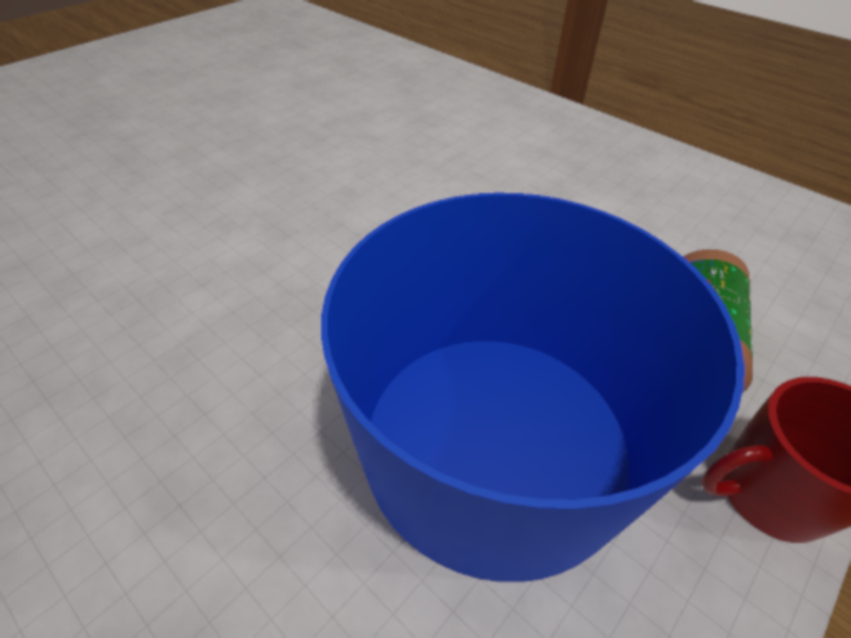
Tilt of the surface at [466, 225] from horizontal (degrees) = 85
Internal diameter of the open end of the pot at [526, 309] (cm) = 23.1
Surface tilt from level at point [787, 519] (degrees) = 85
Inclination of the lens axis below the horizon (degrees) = 47
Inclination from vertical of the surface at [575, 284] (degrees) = 5
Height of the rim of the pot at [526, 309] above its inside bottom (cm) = 15.0
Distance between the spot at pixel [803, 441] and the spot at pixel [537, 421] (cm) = 19.6
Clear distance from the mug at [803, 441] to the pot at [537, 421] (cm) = 2.9
